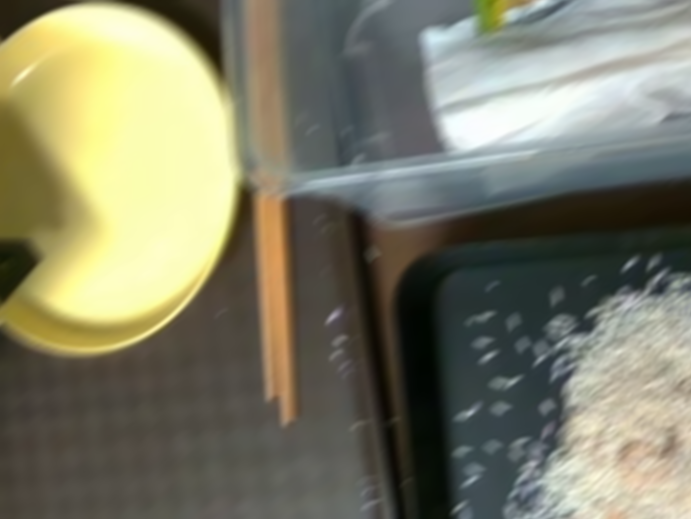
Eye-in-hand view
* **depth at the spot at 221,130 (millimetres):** 406
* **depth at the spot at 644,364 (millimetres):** 340
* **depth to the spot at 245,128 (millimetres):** 282
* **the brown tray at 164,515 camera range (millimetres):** 413
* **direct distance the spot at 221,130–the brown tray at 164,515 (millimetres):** 204
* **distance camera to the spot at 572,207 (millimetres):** 352
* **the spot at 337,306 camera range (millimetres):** 385
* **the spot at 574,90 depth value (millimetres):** 318
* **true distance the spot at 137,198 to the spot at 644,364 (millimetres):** 268
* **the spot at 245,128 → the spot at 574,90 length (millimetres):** 137
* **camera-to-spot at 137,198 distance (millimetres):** 421
